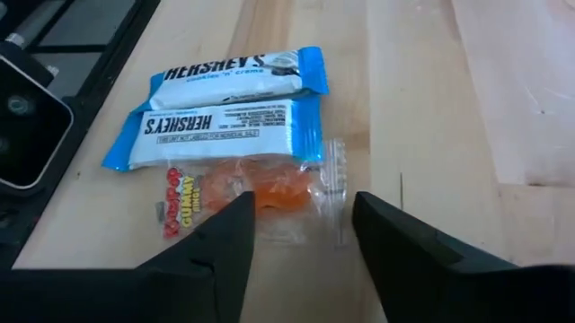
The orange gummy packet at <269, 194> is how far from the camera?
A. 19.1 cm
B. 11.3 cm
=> B
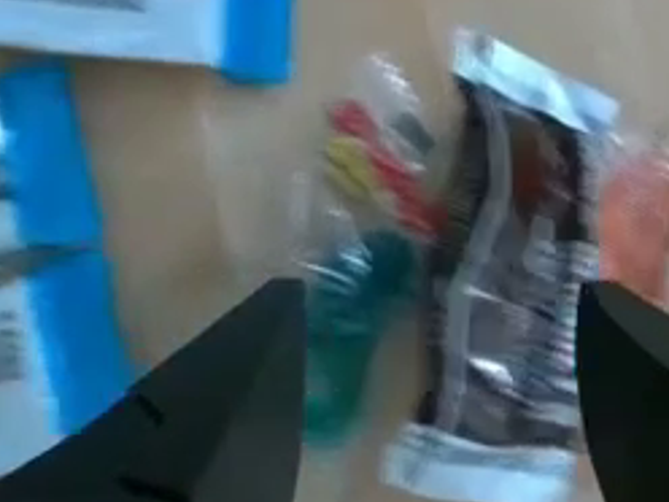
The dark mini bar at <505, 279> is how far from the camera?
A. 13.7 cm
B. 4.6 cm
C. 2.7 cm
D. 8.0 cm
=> A
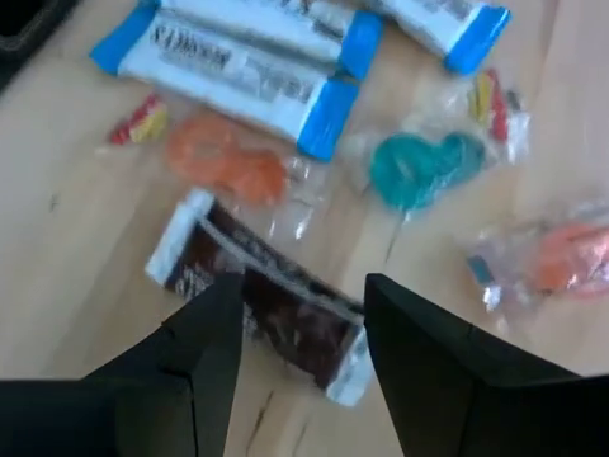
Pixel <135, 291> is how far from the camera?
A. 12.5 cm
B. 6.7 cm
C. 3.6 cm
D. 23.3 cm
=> A
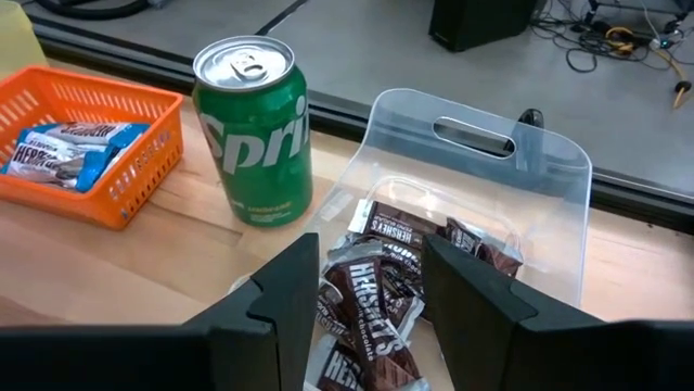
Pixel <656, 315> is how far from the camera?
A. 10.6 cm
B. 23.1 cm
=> B
